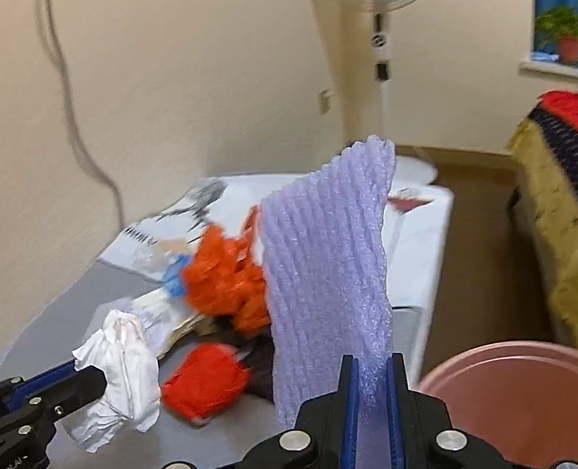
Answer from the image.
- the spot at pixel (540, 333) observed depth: 73.6 centimeters.
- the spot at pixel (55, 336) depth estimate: 41.5 centimeters.
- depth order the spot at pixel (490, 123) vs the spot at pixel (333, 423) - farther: The spot at pixel (490, 123).
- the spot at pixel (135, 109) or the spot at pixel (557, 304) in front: The spot at pixel (557, 304).
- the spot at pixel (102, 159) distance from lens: 53.6 centimeters.
